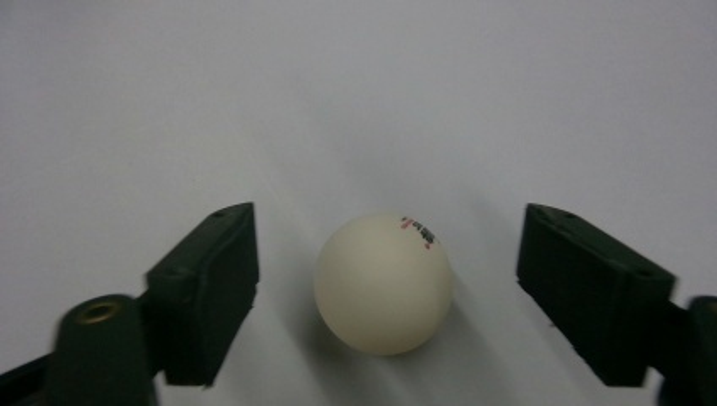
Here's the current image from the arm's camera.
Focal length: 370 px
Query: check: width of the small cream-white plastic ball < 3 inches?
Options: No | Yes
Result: Yes
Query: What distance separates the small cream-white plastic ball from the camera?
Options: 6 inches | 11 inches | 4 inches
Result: 4 inches
